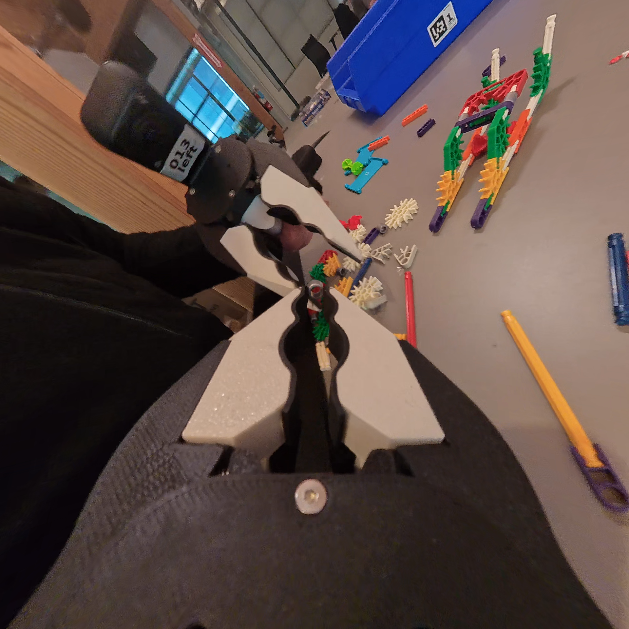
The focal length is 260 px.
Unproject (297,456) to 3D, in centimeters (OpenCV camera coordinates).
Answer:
(-1.3, 11.0, 20.5)

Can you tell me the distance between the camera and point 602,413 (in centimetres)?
12.0

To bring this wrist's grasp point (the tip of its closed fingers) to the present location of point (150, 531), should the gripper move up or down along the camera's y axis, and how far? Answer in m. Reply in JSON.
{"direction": "down", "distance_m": 0.052}

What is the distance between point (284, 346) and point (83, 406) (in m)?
0.188

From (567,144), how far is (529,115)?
0.049 meters

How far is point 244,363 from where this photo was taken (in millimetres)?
84

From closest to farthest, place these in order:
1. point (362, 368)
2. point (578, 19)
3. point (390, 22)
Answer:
point (362, 368)
point (578, 19)
point (390, 22)

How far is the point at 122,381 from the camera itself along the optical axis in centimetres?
21.3

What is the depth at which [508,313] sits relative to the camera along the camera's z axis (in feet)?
0.537

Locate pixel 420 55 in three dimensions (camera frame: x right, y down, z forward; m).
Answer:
(0.173, -0.425, 0.433)

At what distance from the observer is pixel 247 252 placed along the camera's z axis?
20.9 cm

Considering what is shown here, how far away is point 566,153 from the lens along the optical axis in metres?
0.196

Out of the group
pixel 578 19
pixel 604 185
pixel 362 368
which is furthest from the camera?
pixel 578 19

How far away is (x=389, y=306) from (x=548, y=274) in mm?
112

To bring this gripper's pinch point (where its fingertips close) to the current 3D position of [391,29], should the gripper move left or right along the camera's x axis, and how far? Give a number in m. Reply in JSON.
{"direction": "right", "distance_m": 0.117}

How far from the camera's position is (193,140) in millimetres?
201

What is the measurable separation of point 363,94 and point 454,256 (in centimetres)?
40.5

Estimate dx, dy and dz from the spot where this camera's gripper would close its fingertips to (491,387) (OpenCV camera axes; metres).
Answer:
(0.104, 0.058, 0.003)

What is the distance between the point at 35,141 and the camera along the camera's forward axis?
0.546 metres

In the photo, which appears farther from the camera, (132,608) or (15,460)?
(15,460)

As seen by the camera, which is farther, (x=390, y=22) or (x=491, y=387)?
(x=390, y=22)

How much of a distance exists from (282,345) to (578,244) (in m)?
0.194

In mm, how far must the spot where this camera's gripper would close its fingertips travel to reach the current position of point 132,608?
131

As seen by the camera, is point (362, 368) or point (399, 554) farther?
point (362, 368)

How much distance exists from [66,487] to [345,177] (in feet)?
1.653

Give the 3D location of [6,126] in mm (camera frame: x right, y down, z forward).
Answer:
(-614, -374, 525)

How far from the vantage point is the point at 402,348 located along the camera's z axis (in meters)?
0.091
